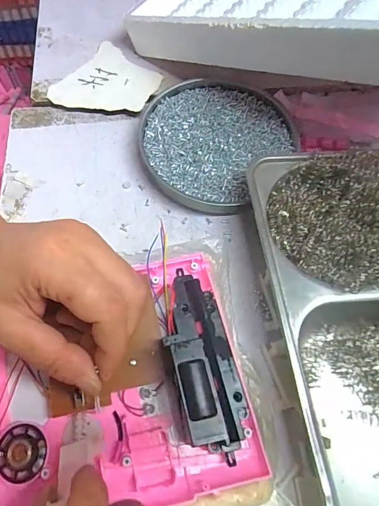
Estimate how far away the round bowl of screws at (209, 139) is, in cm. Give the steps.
Edges: (138, 147), (299, 147)
Physical size ≈ 14.6 cm
Size in pixels = 299 - 138 = 161 px
Focal length ≈ 380 px
Depth = focal length * physical size / size in pixels = 380 * 14.6 / 161 = 34.5 cm
